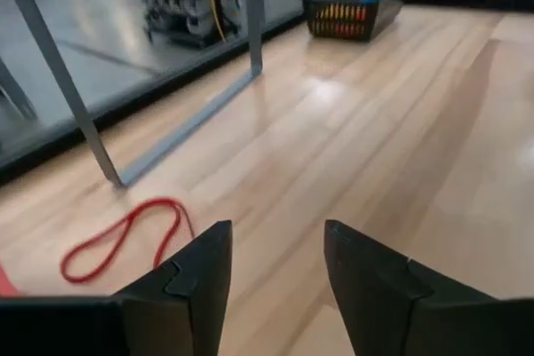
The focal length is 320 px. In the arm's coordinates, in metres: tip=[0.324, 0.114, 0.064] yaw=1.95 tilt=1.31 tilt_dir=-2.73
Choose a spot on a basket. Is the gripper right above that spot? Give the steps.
Basket: pixel (345, 19)
Going straight down, the gripper lands at: (288, 344)
Gap right in the image ≈ 0.114 m
Gap up in the image ≈ 0.388 m
Image right, in the arm's axes = (cos(yaw), sin(yaw)) = (cos(1.95), sin(1.95)) = (-0.370, 0.929)
Image up, in the arm's axes = (-sin(yaw), cos(yaw)) = (-0.929, -0.370)
Move = gap right * image right + gap up * image up = 0.114 * (-0.370, 0.929) + 0.388 * (-0.929, -0.370) = (-0.403, -0.038) m
Goal = tip + move = (0.324, 0.114) + (-0.403, -0.038) = (-0.079, 0.076) m
Length of the move = sqrt((-0.403)^2 + (-0.038)^2) = 0.405 m
Lined up (within 0.02 m)? 0.405 >= 0.02, so no
